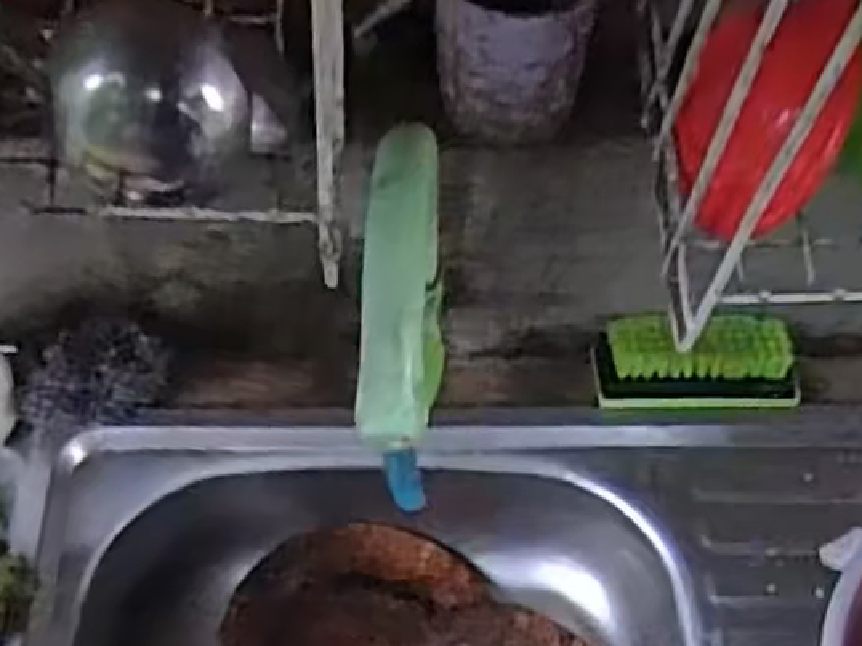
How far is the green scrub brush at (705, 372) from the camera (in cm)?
77.8
